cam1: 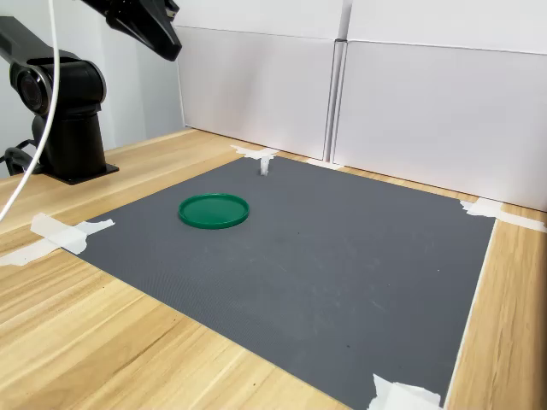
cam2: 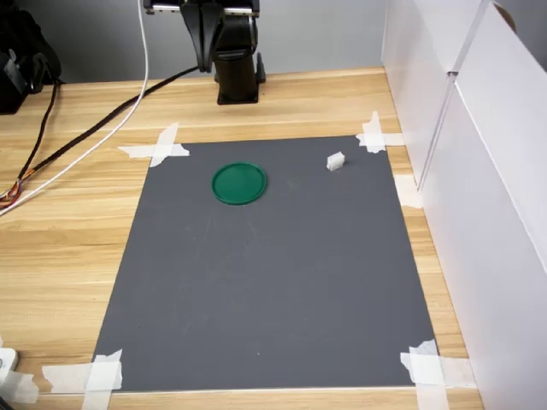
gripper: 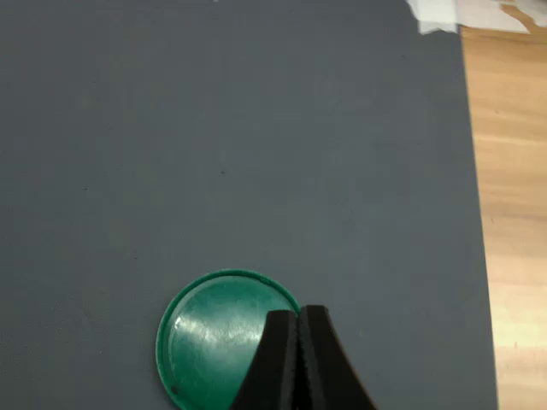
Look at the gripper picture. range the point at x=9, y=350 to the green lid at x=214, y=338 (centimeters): 11.2
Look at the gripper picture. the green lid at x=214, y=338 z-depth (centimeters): 29.9
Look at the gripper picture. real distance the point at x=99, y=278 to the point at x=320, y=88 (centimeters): 20.0
